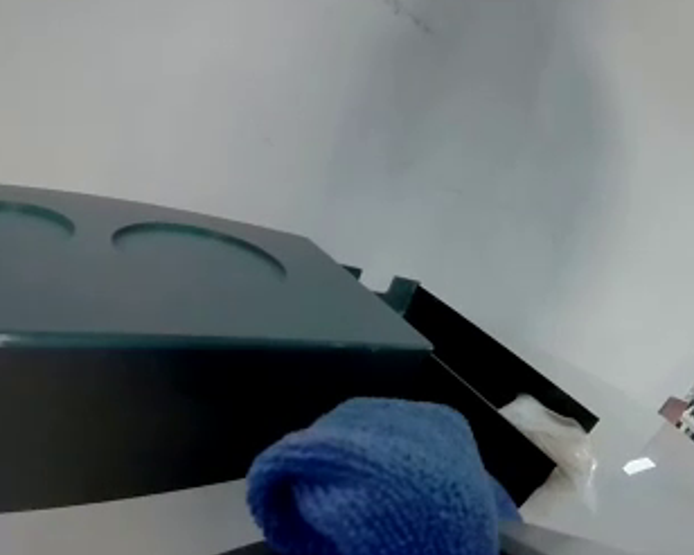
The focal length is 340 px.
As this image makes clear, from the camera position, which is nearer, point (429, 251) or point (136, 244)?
point (136, 244)

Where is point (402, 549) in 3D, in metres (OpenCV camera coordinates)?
(0.009, 0.052, 0.052)

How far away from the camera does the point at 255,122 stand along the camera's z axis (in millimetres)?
349

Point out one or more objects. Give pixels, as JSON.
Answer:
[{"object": "teal box", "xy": [73, 371]}]

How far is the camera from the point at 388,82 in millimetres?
364

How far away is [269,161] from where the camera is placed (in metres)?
0.366

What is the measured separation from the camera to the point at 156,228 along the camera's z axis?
171 millimetres

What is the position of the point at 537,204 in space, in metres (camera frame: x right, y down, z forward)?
(0.280, -0.121, 0.468)

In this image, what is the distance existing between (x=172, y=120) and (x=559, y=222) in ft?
1.774

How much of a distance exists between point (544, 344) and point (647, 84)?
525mm

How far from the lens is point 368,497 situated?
0.185 ft

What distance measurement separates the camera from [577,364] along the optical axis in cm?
65.2

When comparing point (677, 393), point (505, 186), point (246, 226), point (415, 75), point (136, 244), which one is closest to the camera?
point (136, 244)

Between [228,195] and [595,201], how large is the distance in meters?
0.561

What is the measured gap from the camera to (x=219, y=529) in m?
0.102

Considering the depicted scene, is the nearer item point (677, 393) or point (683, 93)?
point (683, 93)

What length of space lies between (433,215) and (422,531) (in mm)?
416

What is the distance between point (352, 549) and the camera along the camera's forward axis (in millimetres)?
54
